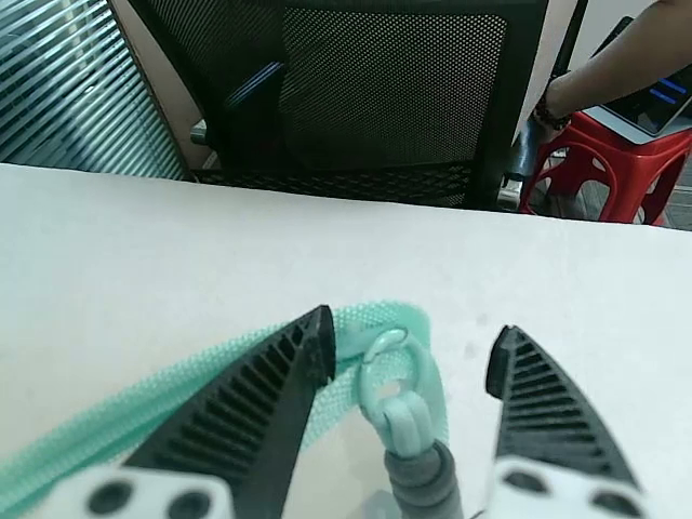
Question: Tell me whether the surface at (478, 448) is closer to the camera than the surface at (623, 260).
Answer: yes

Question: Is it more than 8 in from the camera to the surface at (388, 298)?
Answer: yes

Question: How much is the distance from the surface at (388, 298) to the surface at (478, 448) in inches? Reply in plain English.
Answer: Somewhere around 3.7 in.

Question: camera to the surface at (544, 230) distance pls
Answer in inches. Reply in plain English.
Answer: Somewhere near 12.3 in.

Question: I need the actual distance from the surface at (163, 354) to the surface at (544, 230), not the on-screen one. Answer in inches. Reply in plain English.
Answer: Straight line: 9.6 in.

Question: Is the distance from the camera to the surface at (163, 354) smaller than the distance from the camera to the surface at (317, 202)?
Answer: yes

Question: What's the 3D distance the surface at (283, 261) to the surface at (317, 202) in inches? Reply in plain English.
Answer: About 1.9 in apart.

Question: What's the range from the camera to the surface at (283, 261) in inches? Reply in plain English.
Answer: 12.2 in.

